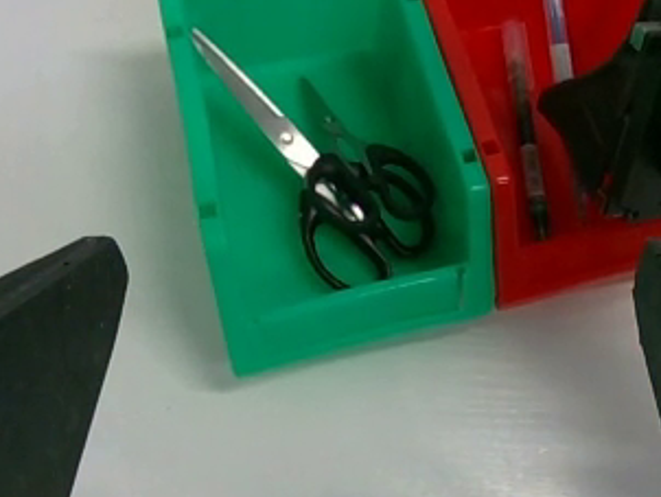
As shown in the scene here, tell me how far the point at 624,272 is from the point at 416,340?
110 mm

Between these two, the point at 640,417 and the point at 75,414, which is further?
the point at 640,417

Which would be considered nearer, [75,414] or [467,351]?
[75,414]

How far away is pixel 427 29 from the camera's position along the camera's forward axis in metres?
0.371

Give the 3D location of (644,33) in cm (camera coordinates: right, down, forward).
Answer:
(11.4, -7.7, 29.5)

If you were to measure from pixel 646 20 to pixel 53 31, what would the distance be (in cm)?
30.7

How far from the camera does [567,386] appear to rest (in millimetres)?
397

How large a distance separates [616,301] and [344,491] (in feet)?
0.519

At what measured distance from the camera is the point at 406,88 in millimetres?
399

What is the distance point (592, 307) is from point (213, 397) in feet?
0.600

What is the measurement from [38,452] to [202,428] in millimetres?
263

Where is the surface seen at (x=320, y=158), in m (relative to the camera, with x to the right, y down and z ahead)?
(-0.004, -0.041, 0.391)

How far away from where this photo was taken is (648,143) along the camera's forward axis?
1.039 feet

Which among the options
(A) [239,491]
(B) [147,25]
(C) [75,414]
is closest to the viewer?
(C) [75,414]

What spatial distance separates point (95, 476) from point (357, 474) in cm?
10.9

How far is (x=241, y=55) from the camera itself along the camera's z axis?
0.425m

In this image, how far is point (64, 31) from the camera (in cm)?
45.8

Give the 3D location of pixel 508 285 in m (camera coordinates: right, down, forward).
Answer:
(0.077, 0.016, 0.367)

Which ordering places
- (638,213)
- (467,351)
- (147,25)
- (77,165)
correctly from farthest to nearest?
(147,25) → (77,165) → (467,351) → (638,213)

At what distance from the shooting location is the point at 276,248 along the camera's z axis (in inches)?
15.89

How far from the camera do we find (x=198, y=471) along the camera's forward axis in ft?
1.235

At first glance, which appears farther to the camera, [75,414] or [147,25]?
[147,25]

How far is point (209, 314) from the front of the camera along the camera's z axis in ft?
1.318
